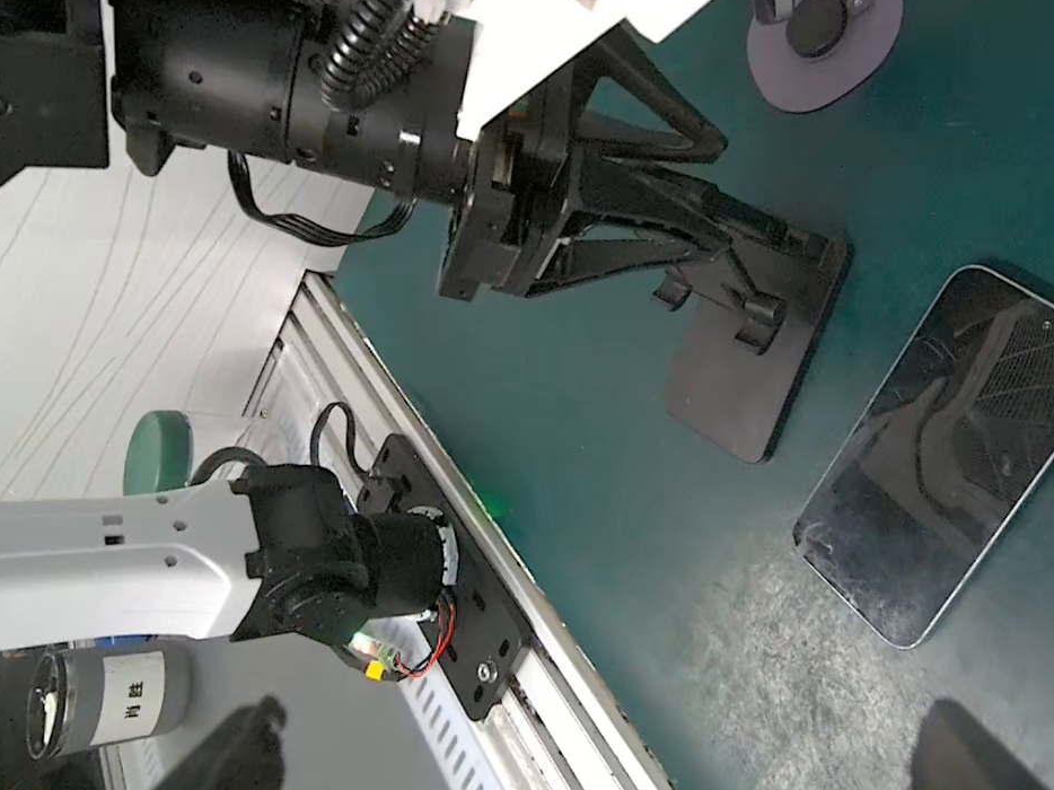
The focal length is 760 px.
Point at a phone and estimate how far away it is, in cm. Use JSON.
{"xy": [1003, 368], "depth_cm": 31.1}
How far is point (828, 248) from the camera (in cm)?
37.1
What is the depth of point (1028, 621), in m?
0.30
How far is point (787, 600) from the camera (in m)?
0.36
